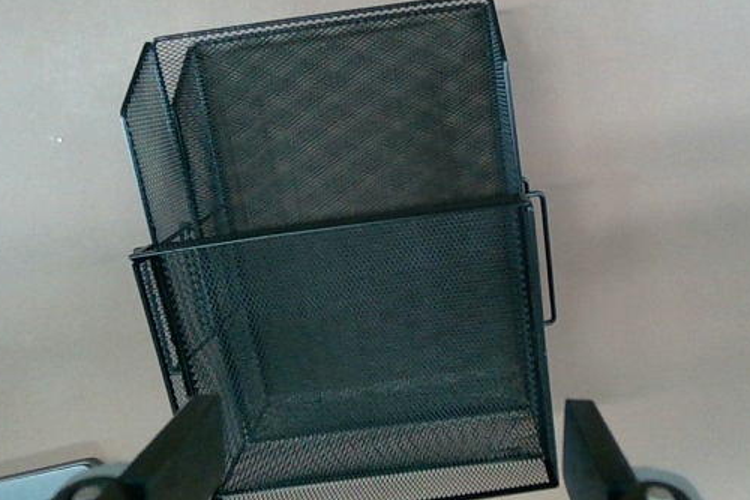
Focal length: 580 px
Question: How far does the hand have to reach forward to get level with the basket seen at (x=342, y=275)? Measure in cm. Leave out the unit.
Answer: 34.8

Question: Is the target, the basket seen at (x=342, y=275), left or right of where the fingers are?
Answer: left

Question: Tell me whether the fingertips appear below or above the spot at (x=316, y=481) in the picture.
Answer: above

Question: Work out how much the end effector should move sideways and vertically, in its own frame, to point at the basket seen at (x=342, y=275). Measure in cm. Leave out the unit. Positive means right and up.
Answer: [-6.9, -4.6]

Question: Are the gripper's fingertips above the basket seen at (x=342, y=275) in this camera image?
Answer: no

